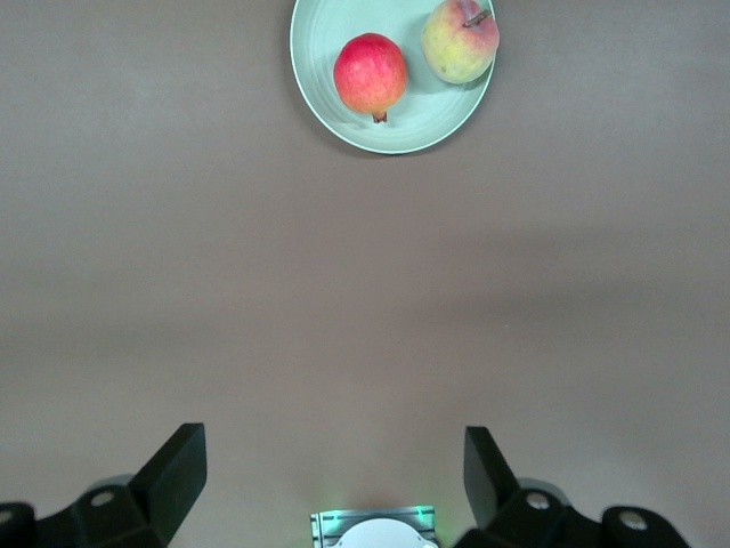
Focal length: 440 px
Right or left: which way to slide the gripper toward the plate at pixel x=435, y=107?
right
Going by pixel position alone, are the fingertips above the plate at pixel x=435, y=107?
no
